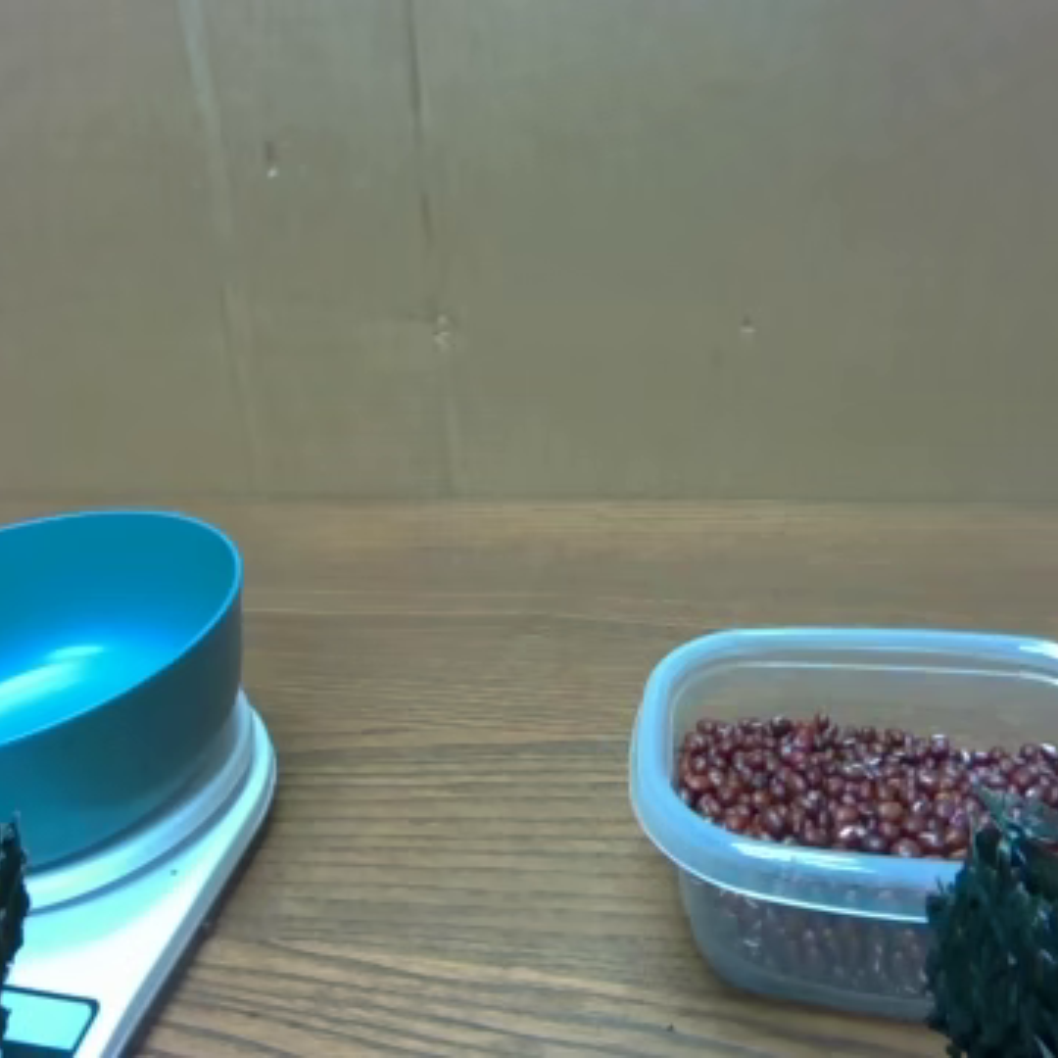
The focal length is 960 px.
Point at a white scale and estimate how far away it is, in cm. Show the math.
Position in the image: (127, 897)
Edge pixels: (83, 852), (202, 923)
Span in the image = sqrt((202 - 83)**2 + (923 - 852)**2) = 139 px
Physical span ~ 4.5 cm
Depth = focal length * physical span / span in the image = 960 * 4.5 / 139 = 31.1 cm
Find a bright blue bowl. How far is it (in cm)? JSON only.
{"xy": [4, 686], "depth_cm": 39.4}
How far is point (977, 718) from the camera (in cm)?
32.4
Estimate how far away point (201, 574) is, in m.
0.38
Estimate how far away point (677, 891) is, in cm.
32.8
